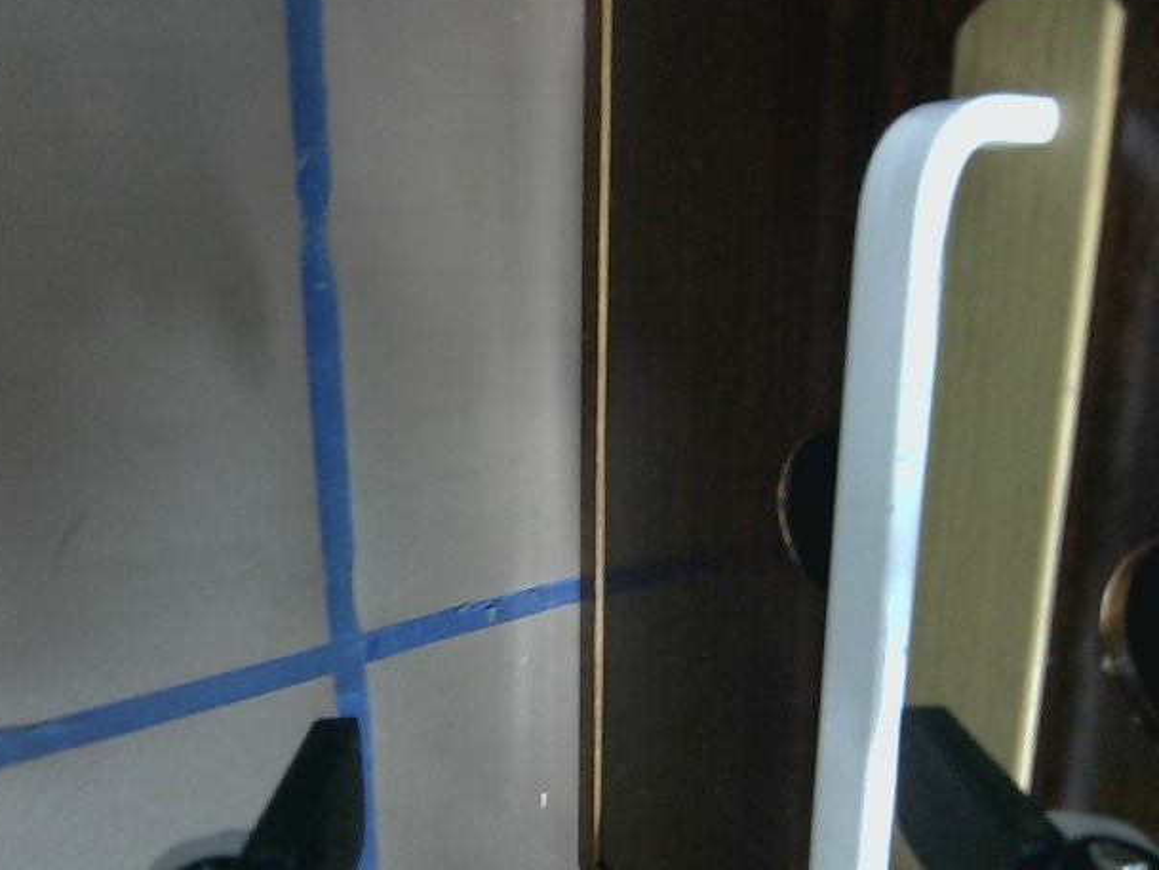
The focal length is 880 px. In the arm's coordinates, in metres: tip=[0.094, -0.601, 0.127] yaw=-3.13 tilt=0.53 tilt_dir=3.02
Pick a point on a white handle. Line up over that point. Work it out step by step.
White handle: pixel (923, 151)
Going straight down, the gripper lands at: (383, 539)
Offset right in the picture ~ 0.038 m
Offset up in the picture ~ 0.100 m
Picture right, in the arm's axes = (cos(yaw), sin(yaw)) = (cos(-3.13), sin(-3.13)) = (-1.000, -0.012)
Picture up, in the arm's axes = (-sin(yaw), cos(yaw)) = (0.012, -1.000)
Move = offset right * picture right + offset up * picture up = 0.038 * (-1.000, -0.012) + 0.100 * (0.012, -1.000) = (-0.037, -0.100) m
Target = tip + move = (0.094, -0.601) + (-0.037, -0.100) = (0.057, -0.701) m
Distance to move = sqrt((-0.037)**2 + (-0.100)**2) = 0.107 m
Lined up to begin with (within 0.02 m)? 0.107 >= 0.02, so no
